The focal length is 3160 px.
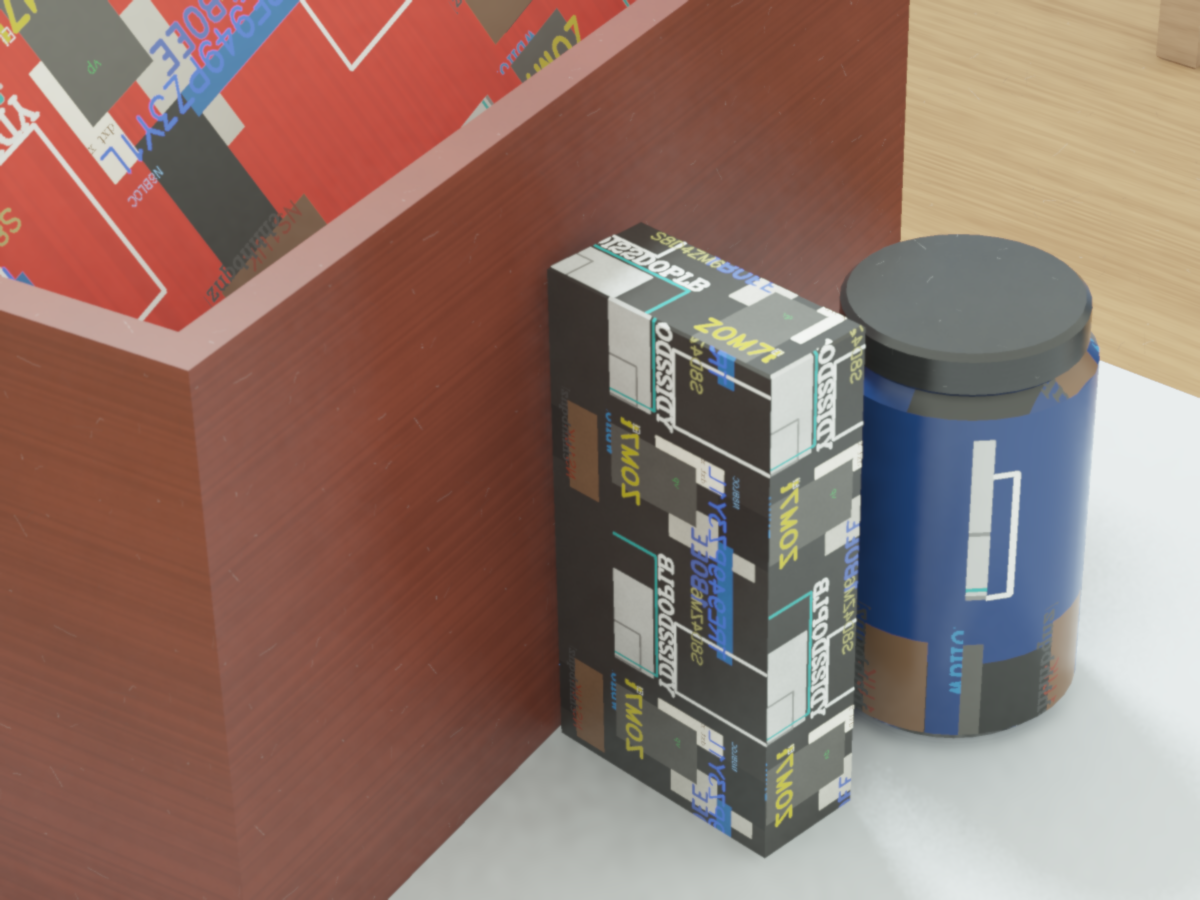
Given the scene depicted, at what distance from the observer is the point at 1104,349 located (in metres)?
2.572

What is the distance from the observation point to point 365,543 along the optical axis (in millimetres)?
877

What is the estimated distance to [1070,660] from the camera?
101.1cm

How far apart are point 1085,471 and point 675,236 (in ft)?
0.481

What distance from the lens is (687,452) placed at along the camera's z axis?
905mm

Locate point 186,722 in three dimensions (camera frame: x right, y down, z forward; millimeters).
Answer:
(-111, 73, 847)

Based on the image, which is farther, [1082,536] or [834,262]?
[834,262]

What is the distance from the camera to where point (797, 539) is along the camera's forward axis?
90.4 cm

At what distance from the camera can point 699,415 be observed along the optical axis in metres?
0.894

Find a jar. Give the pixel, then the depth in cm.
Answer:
[970,481], 94.6 cm

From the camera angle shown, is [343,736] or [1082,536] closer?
[343,736]

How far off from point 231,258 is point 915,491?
0.217 m

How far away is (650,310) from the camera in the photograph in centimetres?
89.6

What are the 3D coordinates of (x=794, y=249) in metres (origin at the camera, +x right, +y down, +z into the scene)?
(0.066, -0.068, 1.071)

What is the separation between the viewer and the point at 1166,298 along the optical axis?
2.639 meters

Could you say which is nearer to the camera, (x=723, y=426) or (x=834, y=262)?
(x=723, y=426)

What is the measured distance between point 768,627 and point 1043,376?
0.113m

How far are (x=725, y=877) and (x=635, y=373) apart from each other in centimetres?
15.9
